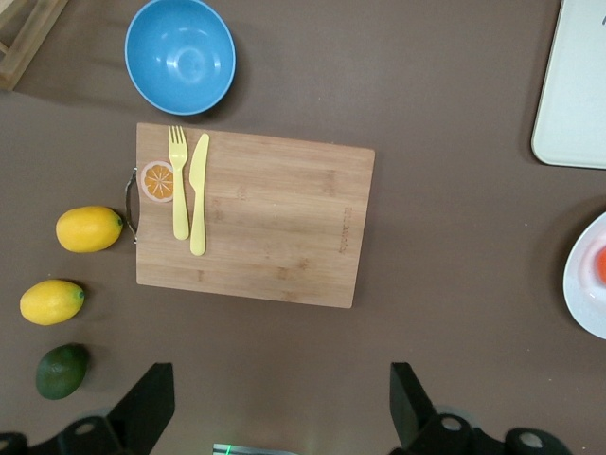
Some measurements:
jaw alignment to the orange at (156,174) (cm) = left by 19.9, up by 11.0
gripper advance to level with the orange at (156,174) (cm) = 35.8
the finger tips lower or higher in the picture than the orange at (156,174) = lower
